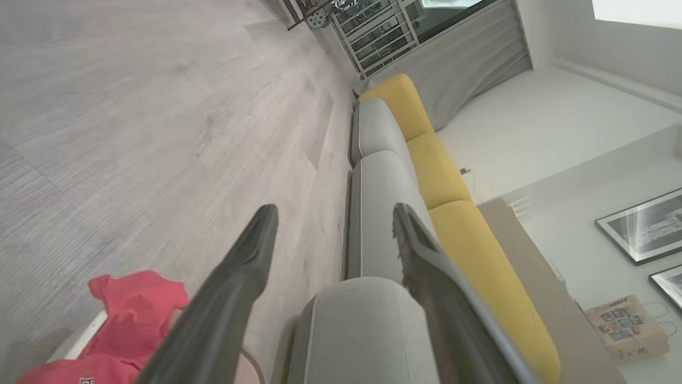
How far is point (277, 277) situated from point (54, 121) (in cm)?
61.5

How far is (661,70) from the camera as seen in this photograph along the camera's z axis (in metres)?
2.194

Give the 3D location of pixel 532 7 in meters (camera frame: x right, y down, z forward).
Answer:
(2.247, -2.154, 3.176)

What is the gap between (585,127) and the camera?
7.883 ft

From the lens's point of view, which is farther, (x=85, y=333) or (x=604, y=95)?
(x=604, y=95)

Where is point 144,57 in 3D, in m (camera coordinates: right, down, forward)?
(-0.519, -0.357, 0.736)

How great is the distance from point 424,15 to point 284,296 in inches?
151.75

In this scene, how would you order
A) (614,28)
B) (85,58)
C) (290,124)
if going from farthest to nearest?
(614,28)
(290,124)
(85,58)

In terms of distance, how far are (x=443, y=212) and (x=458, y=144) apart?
1403mm

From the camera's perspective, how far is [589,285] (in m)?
1.790

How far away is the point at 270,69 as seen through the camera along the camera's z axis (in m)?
1.462

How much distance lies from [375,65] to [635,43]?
2.605 meters

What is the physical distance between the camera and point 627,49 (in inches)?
95.58

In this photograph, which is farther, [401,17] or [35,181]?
[401,17]

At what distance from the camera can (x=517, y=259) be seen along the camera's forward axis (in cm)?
182.3

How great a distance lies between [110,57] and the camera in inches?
25.25

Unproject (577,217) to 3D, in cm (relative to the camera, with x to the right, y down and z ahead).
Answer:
(180.4, 19.4, 216.2)

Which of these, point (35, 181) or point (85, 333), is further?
point (35, 181)

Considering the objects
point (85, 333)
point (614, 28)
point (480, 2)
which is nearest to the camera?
point (85, 333)

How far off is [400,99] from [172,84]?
2.440 meters

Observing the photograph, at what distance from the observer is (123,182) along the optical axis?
0.560 metres

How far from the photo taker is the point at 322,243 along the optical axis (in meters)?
1.205

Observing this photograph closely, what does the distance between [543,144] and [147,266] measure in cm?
296.5
